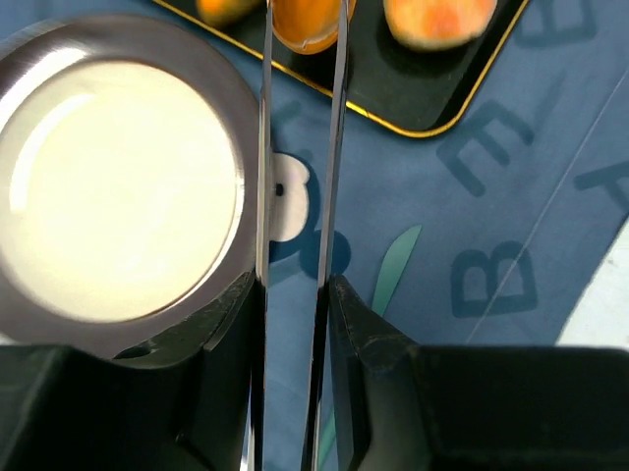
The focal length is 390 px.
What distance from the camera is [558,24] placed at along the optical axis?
25.4cm

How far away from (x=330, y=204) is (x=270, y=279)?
2.47 inches

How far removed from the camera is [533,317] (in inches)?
9.67

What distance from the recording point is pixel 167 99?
0.837 feet

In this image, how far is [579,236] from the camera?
24.6 cm

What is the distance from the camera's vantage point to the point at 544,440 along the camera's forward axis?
0.029 metres

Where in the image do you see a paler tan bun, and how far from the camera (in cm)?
(437, 20), 22.8 cm

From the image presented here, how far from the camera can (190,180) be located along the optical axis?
253mm

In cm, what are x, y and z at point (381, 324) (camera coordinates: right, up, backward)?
(1.8, -2.1, -9.4)

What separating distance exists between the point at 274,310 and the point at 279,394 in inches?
2.18

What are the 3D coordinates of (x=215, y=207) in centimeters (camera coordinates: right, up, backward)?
(-5.9, 2.1, -25.1)

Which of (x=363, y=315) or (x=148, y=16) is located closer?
(x=363, y=315)

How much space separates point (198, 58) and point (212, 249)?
122 mm

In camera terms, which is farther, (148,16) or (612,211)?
(148,16)

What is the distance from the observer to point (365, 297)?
9.90 inches

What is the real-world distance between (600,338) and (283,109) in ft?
0.832

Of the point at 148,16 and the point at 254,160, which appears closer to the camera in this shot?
the point at 254,160

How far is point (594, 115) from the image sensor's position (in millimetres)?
249
